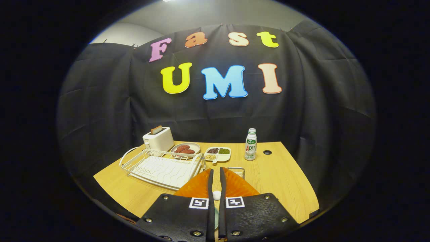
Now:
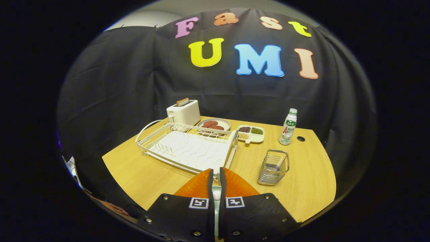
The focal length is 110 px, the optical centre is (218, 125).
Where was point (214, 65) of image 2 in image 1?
[184, 91]
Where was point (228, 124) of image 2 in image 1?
[198, 147]
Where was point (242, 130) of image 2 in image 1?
[210, 152]
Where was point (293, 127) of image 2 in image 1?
[254, 144]
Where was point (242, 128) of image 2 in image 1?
[211, 150]
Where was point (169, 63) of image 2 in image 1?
[144, 89]
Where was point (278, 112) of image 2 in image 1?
[244, 130]
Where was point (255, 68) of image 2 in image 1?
[220, 91]
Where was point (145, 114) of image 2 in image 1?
[124, 140]
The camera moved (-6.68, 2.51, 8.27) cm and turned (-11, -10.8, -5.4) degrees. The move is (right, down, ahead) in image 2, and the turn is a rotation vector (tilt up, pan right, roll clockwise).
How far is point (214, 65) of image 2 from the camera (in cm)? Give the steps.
Same point in image 1: (184, 91)
Lens distortion: too large to triangulate
Depth: about 72.2 cm
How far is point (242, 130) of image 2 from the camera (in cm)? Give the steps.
Same point in image 1: (210, 152)
Lens distortion: too large to triangulate
Depth: about 61.2 cm
